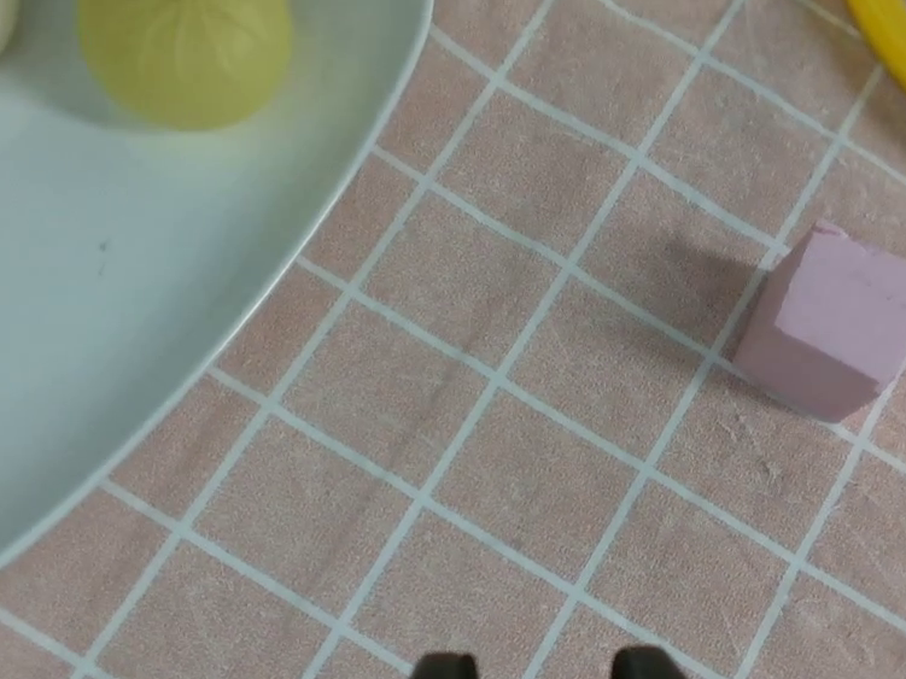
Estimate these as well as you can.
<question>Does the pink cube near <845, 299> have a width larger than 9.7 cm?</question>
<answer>No.</answer>
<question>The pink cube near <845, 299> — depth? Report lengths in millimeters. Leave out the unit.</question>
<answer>287</answer>
